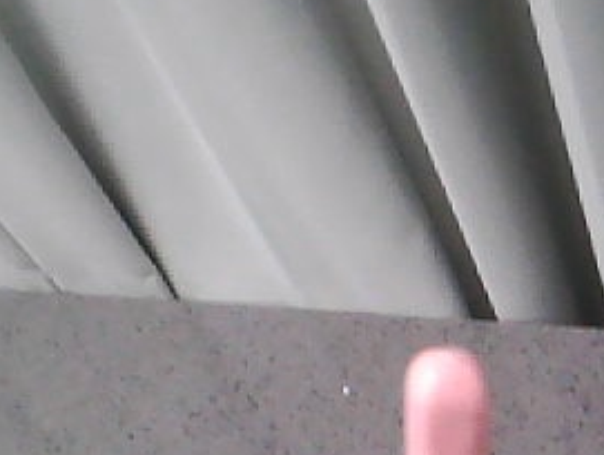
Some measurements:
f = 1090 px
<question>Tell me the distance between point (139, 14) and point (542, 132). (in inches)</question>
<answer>~7.7 in</answer>
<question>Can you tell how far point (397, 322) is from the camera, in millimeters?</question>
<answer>~574 mm</answer>
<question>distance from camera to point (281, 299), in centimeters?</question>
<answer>~62.3 cm</answer>
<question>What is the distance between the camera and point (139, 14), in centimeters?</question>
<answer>~52.8 cm</answer>
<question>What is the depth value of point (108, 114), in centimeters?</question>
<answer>~61.1 cm</answer>
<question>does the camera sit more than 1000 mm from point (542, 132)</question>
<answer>no</answer>
